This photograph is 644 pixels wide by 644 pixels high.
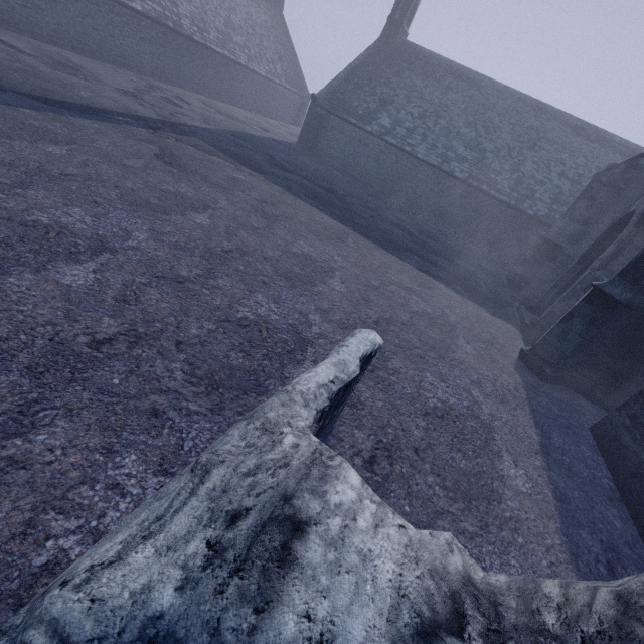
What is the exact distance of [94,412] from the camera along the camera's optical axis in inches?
116

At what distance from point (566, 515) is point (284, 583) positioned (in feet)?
17.6

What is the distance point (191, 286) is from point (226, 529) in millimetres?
4558

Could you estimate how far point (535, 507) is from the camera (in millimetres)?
4301

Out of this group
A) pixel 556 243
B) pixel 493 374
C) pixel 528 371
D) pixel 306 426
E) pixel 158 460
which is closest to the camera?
pixel 306 426

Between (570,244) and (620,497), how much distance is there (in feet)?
34.5

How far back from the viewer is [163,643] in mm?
777

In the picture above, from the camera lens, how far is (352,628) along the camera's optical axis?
845mm

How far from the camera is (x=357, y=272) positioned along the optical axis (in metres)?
8.41

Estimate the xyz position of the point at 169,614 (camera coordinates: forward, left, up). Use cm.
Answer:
(81, 38, -73)

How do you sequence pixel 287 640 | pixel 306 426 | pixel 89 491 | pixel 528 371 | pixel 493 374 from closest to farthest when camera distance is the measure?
pixel 287 640
pixel 306 426
pixel 89 491
pixel 493 374
pixel 528 371

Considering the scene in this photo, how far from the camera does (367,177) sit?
22.6 meters

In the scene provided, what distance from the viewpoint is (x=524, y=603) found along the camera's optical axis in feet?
3.44

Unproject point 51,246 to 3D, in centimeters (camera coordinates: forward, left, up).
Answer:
(445, 373, 105)

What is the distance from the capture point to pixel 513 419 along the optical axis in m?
5.84

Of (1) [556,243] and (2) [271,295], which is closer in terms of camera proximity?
(2) [271,295]

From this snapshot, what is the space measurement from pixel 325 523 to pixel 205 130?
17.2 meters

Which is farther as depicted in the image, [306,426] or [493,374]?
[493,374]

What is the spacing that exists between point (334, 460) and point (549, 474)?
5.47 meters

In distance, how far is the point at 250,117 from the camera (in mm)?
24906

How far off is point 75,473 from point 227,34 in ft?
105

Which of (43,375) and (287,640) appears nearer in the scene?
(287,640)

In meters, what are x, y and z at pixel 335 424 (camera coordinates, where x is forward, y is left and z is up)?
(3.65, -0.15, -1.16)
